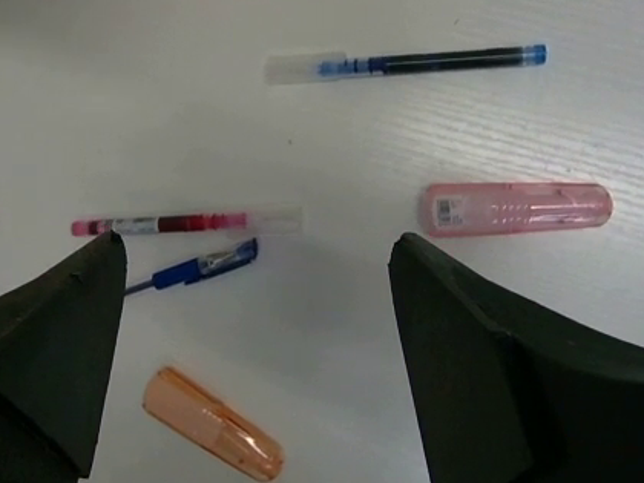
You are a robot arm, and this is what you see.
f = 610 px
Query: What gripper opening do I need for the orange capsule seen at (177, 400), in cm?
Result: Best guess: 2.5 cm.
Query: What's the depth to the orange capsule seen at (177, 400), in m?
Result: I'd say 0.334 m.
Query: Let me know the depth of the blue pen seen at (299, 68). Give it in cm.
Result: That's 33.1 cm.
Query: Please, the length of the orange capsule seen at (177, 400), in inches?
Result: Somewhere around 3.4 in.
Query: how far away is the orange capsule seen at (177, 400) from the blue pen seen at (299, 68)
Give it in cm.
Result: I'd say 19.6 cm.
